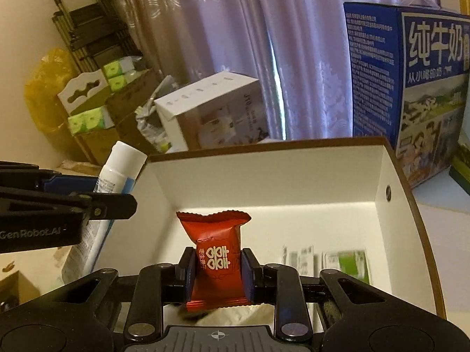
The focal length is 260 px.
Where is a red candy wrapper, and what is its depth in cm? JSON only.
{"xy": [215, 234], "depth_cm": 13.8}
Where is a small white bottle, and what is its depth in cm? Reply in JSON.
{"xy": [123, 165], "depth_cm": 18.7}
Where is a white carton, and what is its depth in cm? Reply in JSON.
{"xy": [221, 110], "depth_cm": 46.1}
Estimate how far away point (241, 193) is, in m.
0.390
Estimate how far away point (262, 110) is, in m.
0.507
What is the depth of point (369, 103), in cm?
28.2
